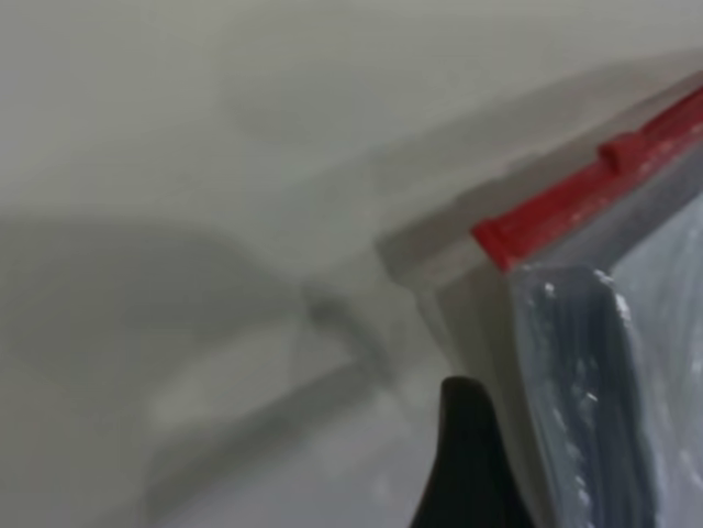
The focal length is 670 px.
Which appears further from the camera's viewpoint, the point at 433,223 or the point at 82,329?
the point at 433,223

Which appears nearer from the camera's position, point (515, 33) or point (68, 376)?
point (68, 376)

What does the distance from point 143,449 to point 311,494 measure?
3.7 centimetres

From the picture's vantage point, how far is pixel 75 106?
0.126 meters

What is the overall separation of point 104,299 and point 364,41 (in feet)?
0.274

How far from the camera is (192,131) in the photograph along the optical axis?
137 millimetres

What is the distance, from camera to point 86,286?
125mm

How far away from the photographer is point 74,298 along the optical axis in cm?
12.3

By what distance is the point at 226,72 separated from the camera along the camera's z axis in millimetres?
142

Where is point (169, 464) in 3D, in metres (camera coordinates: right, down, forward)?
(-0.036, 0.037, 0.131)

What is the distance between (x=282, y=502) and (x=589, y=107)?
0.447 ft

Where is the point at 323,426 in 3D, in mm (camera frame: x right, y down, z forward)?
(-8, 34, 149)

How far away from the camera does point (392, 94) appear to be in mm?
162

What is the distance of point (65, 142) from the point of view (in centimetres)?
12.5

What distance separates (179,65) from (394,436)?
92mm

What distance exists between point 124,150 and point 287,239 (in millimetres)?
37

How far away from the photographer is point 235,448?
0.446 ft

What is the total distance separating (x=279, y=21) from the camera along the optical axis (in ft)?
0.487

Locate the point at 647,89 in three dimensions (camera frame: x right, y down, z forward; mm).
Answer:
(87, -55, 206)

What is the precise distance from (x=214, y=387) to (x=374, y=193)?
57mm

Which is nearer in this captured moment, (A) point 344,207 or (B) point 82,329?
(B) point 82,329
